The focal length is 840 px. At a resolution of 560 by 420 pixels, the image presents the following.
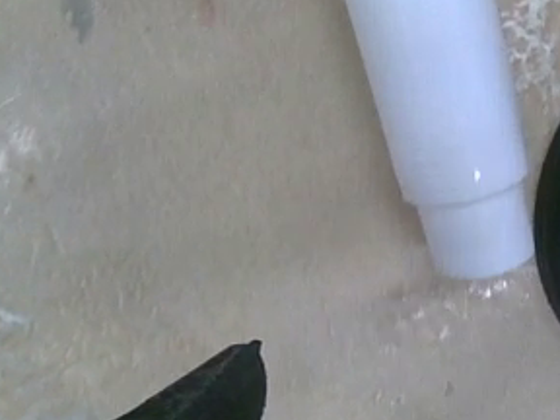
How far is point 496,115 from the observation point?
178 millimetres

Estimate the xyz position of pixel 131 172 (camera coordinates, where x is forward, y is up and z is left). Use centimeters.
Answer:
(21.0, 0.9, 3.3)

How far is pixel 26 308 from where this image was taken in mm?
217

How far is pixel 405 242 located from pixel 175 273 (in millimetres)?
57

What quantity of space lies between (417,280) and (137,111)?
8.0 centimetres

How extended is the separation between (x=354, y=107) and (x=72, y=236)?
7.3 cm

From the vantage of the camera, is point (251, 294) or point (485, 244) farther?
point (251, 294)

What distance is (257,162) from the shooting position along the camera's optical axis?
20.9cm

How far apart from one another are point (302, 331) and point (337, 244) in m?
0.03

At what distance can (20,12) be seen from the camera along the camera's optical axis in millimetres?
203

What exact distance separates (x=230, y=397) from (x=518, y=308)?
4.49 inches

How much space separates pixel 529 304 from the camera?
0.711 ft

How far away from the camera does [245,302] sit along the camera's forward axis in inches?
8.53

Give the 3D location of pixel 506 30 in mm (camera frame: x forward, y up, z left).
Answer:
(202, 45, -56)

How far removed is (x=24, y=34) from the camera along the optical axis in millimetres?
204

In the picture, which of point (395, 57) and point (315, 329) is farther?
point (315, 329)

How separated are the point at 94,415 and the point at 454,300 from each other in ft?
0.31

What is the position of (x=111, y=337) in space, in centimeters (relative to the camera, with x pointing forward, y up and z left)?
(21.9, -3.1, 4.0)

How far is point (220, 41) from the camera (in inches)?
8.01

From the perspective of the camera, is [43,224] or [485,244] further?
[43,224]

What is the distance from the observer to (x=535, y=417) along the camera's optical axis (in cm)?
22.4
